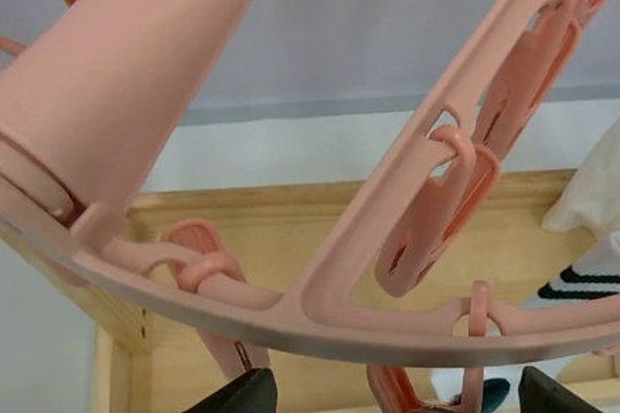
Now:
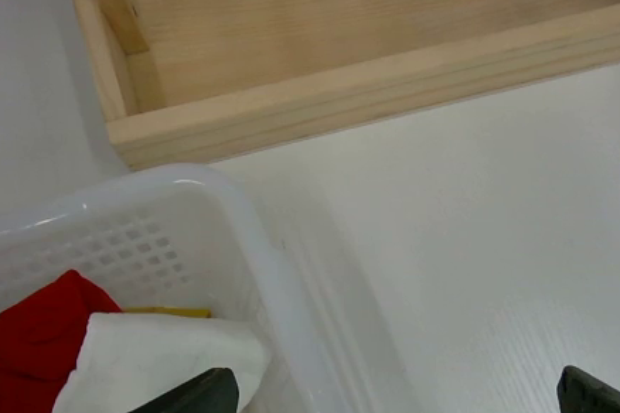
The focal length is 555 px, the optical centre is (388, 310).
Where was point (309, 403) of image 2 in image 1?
out of view
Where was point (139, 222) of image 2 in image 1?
out of view
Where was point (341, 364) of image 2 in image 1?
out of view
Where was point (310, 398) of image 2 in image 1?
out of view
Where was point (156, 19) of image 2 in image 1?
[162, 327]
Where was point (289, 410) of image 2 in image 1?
out of view
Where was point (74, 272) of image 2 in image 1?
out of view
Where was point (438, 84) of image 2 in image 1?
out of view
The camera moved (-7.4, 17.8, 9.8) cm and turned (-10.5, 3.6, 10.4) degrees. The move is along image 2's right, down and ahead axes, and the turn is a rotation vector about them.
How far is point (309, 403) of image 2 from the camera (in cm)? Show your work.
Same point in image 1: out of view, so can't triangulate
Estimated depth ≈ 25.8 cm
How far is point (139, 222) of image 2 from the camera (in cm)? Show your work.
Same point in image 1: out of view, so can't triangulate
Estimated depth ≈ 28.8 cm
